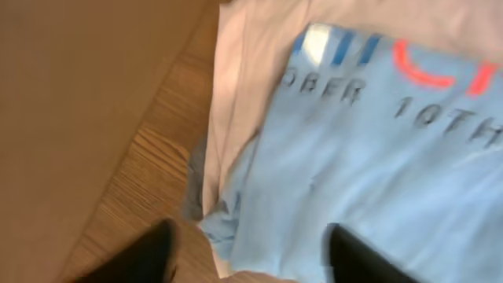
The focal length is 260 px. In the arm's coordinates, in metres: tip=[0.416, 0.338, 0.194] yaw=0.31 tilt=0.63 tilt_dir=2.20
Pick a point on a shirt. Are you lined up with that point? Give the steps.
Shirt: pixel (377, 173)
Going straight down, the gripper lands at: (283, 203)
Gap right in the image: about 0.071 m
Gap up in the image: about 0.025 m
Image right, in the arm's axes = (cos(yaw), sin(yaw)) = (cos(0.31), sin(0.31)) = (0.952, 0.305)
Image up, in the arm's axes = (-sin(yaw), cos(yaw)) = (-0.305, 0.952)
Move = gap right * image right + gap up * image up = 0.071 * (0.952, 0.305) + 0.025 * (-0.305, 0.952) = (0.060, 0.045) m
Goal = tip + move = (0.416, 0.338) + (0.060, 0.045) = (0.476, 0.383) m
Length of the move = sqrt(0.060^2 + 0.045^2) = 0.075 m
Lined up (within 0.02 m)? 0.075 >= 0.02, so no
